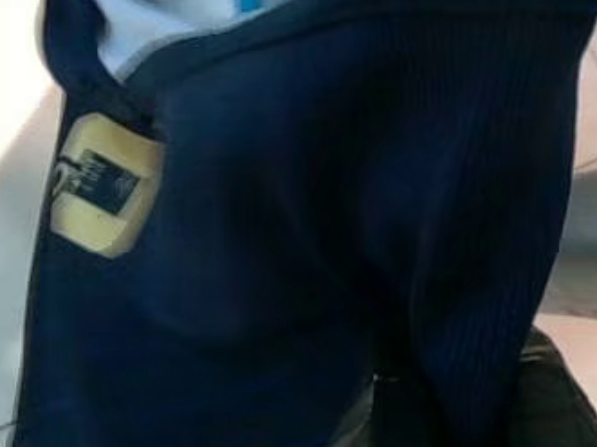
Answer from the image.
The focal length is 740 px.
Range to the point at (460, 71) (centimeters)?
The point at (460, 71) sits about 6.8 cm away.
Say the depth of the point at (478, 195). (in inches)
The camera is 2.7 in from the point at (478, 195).
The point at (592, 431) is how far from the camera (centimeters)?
I'd estimate 6.8 cm.
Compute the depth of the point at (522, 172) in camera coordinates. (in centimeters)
6.6 cm or so.
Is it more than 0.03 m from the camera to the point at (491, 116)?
yep
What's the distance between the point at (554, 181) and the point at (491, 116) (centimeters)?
Best guess: 0.9 cm.
